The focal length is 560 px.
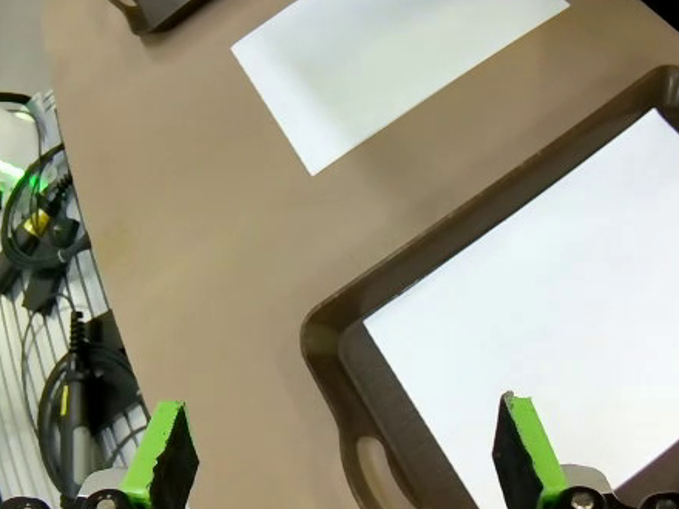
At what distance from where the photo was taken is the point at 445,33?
1.648 ft

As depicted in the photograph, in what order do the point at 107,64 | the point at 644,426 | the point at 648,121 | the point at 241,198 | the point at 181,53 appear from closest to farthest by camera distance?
the point at 644,426, the point at 648,121, the point at 241,198, the point at 181,53, the point at 107,64

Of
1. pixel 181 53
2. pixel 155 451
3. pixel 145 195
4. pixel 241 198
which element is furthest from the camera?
pixel 181 53

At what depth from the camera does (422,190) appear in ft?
1.505

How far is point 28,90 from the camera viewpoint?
2330mm

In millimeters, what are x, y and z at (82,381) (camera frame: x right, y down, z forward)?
(-327, 164, 649)

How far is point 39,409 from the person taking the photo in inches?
26.99

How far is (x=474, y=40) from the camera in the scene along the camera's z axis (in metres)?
0.488

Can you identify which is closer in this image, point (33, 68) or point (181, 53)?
point (181, 53)

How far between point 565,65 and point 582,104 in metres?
0.043

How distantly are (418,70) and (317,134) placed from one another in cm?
11.3

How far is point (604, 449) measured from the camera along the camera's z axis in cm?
34.2

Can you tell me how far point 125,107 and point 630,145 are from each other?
0.547m

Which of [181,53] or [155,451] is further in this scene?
[181,53]

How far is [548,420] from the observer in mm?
363

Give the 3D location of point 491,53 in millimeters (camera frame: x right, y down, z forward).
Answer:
(140, -185, 478)

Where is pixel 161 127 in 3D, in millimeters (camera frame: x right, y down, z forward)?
(-198, -141, 589)

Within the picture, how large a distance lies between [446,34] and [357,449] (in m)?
0.380

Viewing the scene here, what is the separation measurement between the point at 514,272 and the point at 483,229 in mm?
41

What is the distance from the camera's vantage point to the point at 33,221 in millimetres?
791

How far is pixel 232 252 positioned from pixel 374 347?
165mm

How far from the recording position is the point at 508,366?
0.385m

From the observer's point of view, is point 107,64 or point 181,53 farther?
point 107,64
